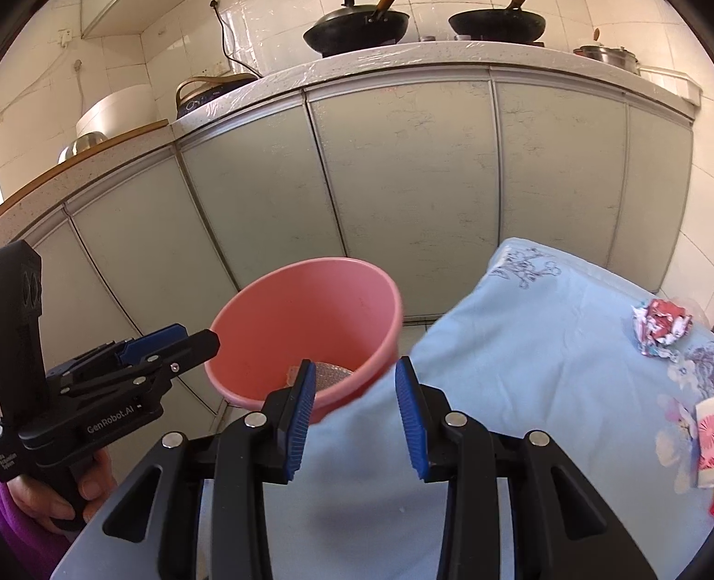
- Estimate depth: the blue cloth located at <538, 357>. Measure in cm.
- ~20.2 centimeters
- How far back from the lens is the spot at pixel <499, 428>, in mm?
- ~168 millimeters
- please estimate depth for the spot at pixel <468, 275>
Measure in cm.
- ~73.2 centimeters
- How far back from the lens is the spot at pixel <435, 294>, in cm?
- ~78.6 centimeters
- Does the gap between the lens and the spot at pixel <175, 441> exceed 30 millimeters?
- yes
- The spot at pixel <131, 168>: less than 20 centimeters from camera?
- no
